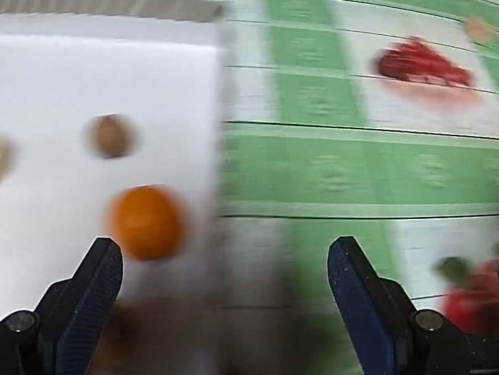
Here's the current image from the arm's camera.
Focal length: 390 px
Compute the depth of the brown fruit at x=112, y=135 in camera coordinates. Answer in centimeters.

~18.5 centimeters

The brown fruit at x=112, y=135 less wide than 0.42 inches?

no

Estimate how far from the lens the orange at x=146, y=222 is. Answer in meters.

~0.150 meters

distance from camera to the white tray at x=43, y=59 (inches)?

~9.2 inches

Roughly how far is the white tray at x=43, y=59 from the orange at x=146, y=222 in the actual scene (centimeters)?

~15.1 centimeters

